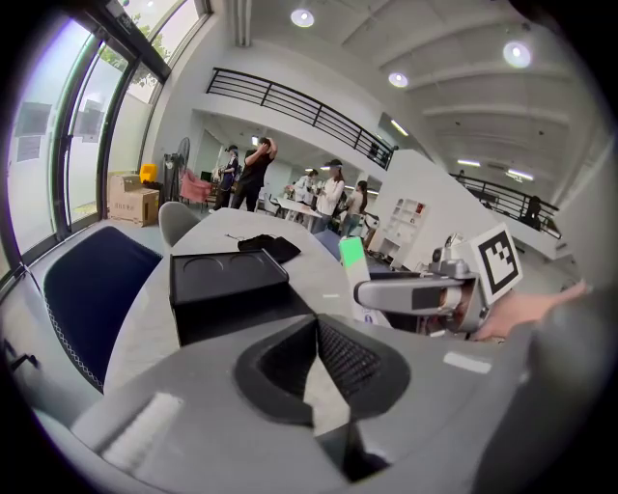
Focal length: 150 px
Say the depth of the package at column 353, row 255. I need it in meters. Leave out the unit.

0.141

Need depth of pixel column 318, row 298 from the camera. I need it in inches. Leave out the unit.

16.0

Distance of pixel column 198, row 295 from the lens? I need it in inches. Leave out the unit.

8.0

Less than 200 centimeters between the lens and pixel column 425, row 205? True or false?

false

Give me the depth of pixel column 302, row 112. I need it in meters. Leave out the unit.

2.813

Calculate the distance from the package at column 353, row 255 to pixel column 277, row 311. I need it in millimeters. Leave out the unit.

224

